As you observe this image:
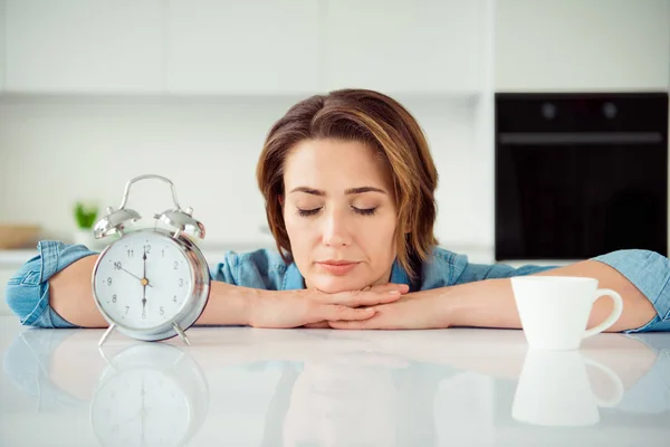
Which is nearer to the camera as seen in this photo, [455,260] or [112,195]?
[455,260]

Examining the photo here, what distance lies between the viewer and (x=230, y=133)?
387cm

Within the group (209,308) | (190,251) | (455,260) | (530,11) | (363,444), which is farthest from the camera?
(530,11)

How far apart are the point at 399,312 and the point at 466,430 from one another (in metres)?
0.66

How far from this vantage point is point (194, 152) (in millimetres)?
3869

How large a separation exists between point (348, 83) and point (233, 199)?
3.04 ft

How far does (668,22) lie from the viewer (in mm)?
3236

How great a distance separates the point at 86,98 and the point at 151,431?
3.54 m

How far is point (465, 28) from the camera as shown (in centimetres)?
345

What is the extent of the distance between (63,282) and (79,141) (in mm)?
2855

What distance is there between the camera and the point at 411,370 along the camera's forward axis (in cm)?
76

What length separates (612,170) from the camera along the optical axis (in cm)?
324

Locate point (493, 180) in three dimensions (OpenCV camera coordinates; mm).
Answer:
(727, -198, 3256)

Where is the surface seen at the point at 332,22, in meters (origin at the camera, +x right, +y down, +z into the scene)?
(-0.01, -0.97, 3.43)

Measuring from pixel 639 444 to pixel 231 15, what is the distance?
3.26 m

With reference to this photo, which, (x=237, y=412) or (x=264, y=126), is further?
(x=264, y=126)

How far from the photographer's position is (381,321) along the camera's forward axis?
117 centimetres

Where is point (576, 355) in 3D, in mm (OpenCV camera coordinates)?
(305, 167, 892)

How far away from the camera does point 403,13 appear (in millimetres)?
3428

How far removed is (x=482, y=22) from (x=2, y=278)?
252 cm

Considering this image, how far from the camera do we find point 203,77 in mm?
3469

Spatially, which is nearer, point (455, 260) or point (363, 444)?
point (363, 444)

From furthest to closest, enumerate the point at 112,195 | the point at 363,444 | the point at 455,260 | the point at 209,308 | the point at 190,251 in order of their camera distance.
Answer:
the point at 112,195
the point at 455,260
the point at 209,308
the point at 190,251
the point at 363,444
